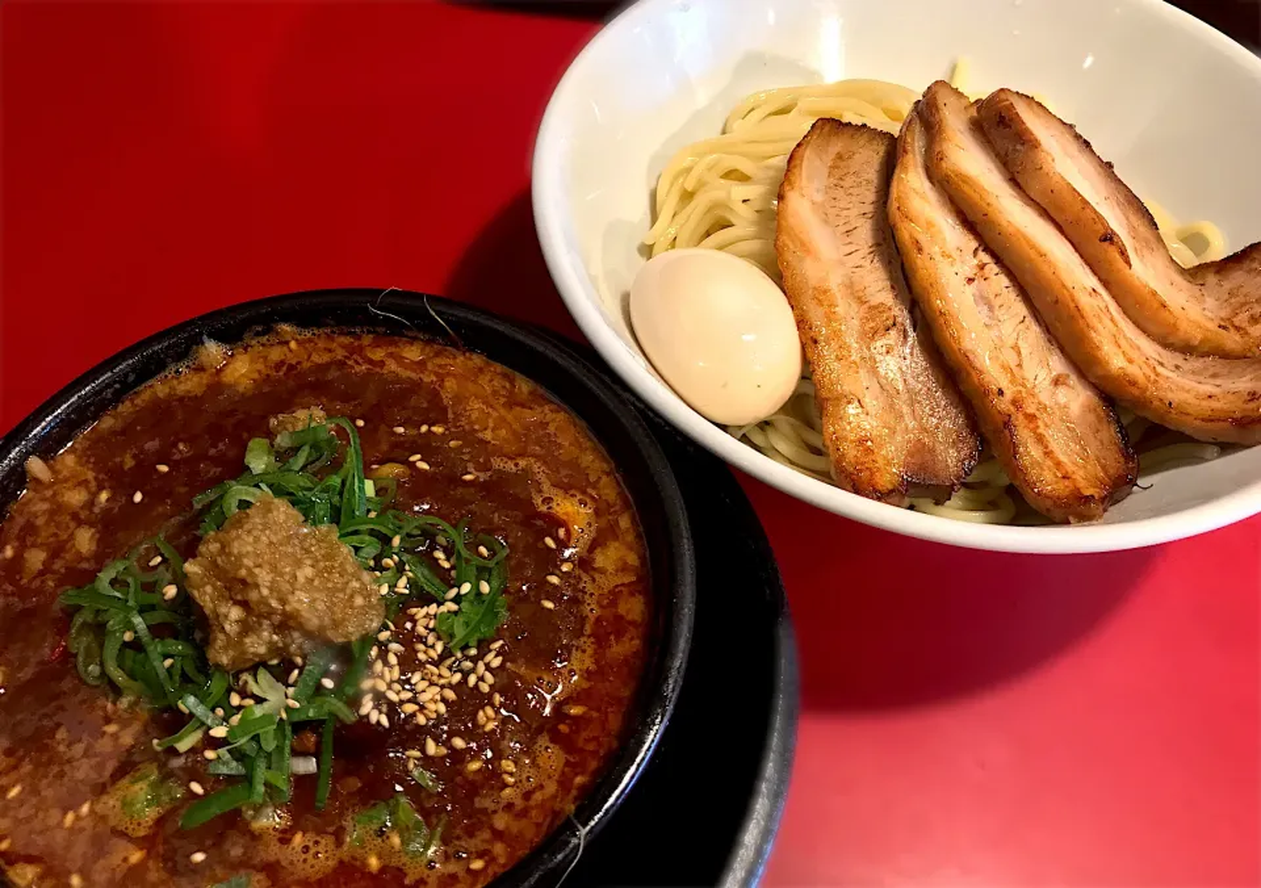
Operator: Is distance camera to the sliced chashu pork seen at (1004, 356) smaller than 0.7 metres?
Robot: yes
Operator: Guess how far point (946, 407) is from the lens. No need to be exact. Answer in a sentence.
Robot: In this image, the depth of point (946, 407) is roughly 0.33 metres.
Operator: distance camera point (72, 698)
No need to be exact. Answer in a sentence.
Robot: The photo places point (72, 698) at a depth of 0.30 metres.
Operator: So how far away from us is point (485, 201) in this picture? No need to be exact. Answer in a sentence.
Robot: The photo places point (485, 201) at a depth of 0.46 metres.
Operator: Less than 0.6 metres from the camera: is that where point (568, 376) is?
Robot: yes
